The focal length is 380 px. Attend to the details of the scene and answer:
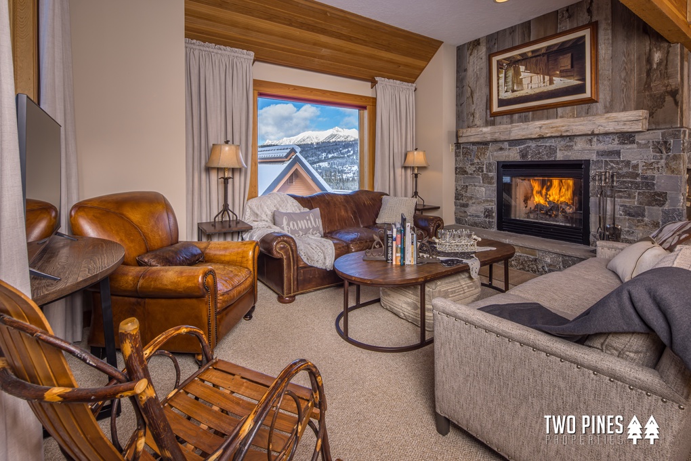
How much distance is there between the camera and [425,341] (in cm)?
251

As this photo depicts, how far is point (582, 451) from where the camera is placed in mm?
1180

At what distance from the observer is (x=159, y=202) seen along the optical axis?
2924 millimetres

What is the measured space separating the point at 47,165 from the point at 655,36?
4.90m

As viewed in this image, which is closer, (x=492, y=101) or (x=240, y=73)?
(x=240, y=73)

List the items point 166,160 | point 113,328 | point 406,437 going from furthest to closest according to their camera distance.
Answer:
point 166,160 > point 113,328 > point 406,437

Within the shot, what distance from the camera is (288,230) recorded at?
13.0 ft

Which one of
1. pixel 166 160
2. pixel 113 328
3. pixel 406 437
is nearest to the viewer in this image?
pixel 406 437

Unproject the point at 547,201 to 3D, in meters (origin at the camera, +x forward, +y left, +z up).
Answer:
(4.60, -2.46, 0.35)

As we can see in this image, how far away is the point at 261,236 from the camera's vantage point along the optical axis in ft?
11.9

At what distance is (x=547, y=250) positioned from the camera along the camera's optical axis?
13.5ft

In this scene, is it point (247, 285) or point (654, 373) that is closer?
point (654, 373)

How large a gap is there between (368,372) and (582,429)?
1.19 m

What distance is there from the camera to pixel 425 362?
7.48 feet

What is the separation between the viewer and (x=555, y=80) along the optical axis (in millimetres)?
4305

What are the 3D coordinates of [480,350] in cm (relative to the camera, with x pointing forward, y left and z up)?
(144, -51, -45)

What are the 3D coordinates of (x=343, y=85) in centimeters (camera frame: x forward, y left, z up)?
(518, 3, 199)

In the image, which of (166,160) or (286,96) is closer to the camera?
(166,160)

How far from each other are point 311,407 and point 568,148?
4329 millimetres

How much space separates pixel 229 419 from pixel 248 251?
179 centimetres

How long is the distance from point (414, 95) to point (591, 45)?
2336mm

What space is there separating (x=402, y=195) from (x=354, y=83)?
175 cm

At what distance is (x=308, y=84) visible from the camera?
4.88m
